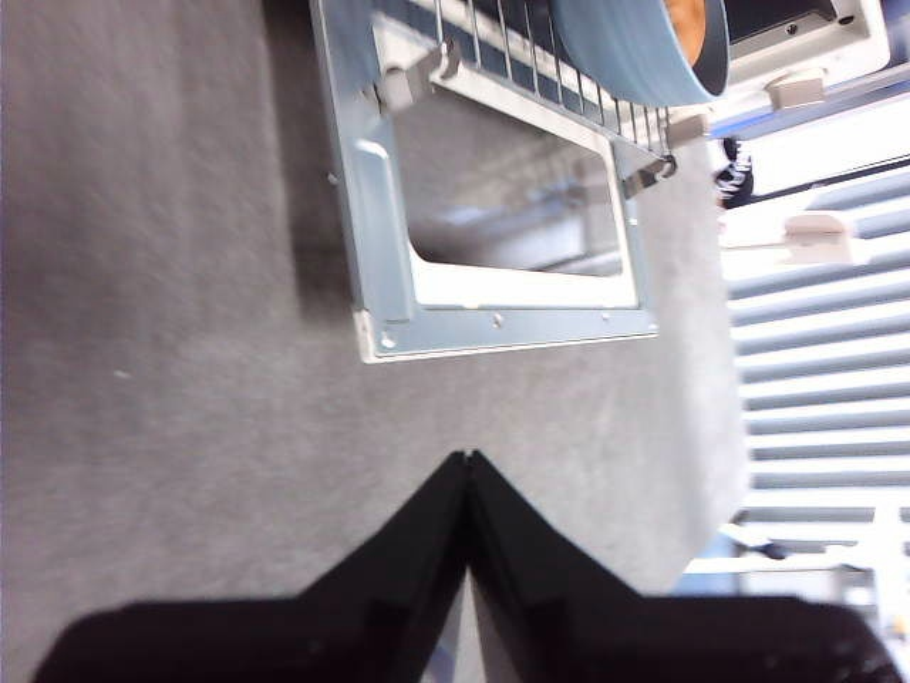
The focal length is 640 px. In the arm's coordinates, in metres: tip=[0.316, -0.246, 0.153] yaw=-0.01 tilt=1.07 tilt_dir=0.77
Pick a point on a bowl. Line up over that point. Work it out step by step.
Bowl: at (620, 41)
Going straight down, the gripper lands at: (123, 522)
Error right in the image ≈ 0.128 m
Error up in the image ≈ 0.207 m
Image right, in the arm's axes = (cos(yaw), sin(yaw)) = (cos(-0.01), sin(-0.01)) = (1.000, -0.010)
Image up, in the arm's axes = (-sin(yaw), cos(yaw)) = (0.010, 1.000)
Move = error right · image right + error up · image up = 0.128 · (1.000, -0.010) + 0.207 · (0.010, 1.000) = (0.130, 0.206) m
Target = tip + move = (0.316, -0.246) + (0.130, 0.206) = (0.446, -0.040) m
Length of the move = √(0.130² + 0.206²) = 0.244 m
Lined up to begin with (within 0.02 m)? 0.244 ≥ 0.02, so no
